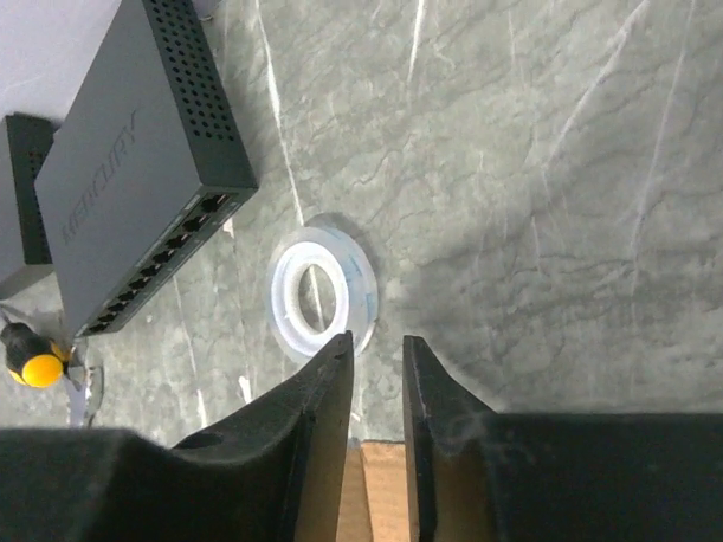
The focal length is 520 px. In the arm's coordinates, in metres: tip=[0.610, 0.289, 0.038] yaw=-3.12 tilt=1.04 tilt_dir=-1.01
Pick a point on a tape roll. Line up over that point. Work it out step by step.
Tape roll: pixel (317, 247)
Where the gripper would land: (414, 339)
Offset right in the picture ≈ -0.034 m
Offset up in the picture ≈ 0.029 m
Picture right, in the arm's axes = (cos(yaw), sin(yaw)) = (cos(-3.12), sin(-3.12)) = (-1.000, -0.022)
Picture up, in the arm's axes = (-sin(yaw), cos(yaw)) = (0.022, -1.000)
Move = offset right × picture right + offset up × picture up = -0.034 × (-1.000, -0.022) + 0.029 × (0.022, -1.000) = (0.035, -0.028) m
Goal = tip + move = (0.610, 0.289) + (0.035, -0.028) = (0.645, 0.261) m
Length of the move = √(0.035² + (-0.028)²) = 0.045 m
Lined up already (within 0.02 m)? 0.045 ≥ 0.02, so no
